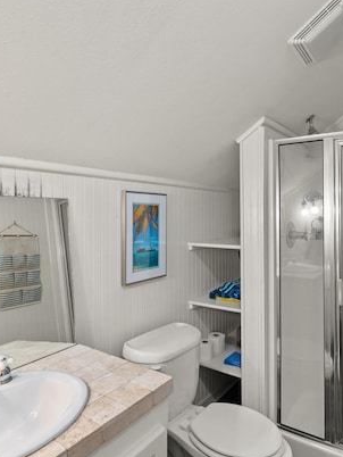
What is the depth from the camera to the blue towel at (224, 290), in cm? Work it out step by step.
Edges: (209, 292), (240, 292)
Physical size parallel to the image plane ≈ 21.0 cm
Size in the image = 240 - 209 = 31 px
Focal length ≈ 330 px
Depth = focal length · physical size / size in the image = 330 · 21.0 / 31 = 223.5 cm
